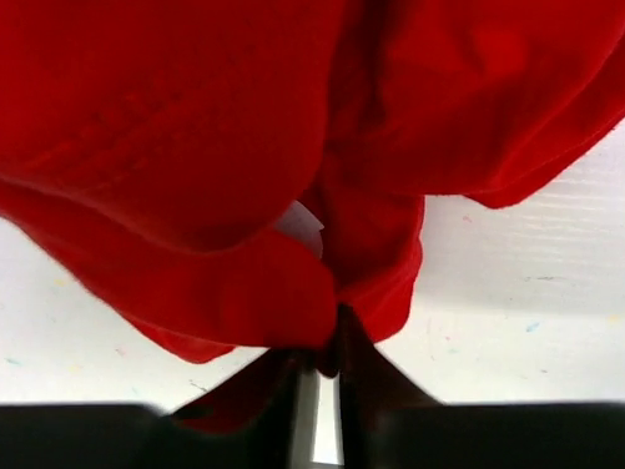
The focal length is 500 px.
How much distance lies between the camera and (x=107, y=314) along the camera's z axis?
23.8 centimetres

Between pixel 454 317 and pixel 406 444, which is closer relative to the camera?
pixel 406 444

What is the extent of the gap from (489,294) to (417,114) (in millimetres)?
109

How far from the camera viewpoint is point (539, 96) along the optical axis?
9.6 cm

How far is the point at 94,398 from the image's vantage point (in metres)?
0.29

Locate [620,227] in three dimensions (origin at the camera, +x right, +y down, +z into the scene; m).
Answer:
(0.107, -0.002, 0.164)

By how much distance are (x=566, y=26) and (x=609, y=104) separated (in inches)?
1.12

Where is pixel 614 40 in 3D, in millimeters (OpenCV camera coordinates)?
(54, -35, 85)

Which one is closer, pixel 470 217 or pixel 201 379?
pixel 470 217

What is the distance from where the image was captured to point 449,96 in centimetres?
10.2

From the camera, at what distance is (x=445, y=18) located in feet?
0.29

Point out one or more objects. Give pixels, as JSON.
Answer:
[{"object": "red cloth", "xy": [245, 114]}]

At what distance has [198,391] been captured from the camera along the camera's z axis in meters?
0.27

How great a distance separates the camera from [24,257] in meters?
0.22

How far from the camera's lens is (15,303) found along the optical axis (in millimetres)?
243

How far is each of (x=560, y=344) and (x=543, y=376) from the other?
0.02m

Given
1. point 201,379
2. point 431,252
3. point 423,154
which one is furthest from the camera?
point 201,379
